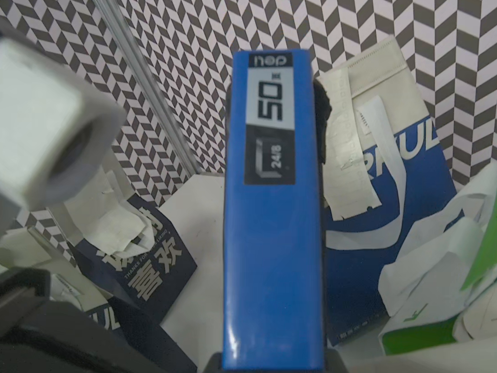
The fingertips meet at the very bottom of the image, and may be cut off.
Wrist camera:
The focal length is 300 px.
**Question:** What would it take, sideways and vertically, for the arm to point at the blue stapler seen at (272, 215)?
**Answer:** Right: 0.0 cm, then up: 4.9 cm.

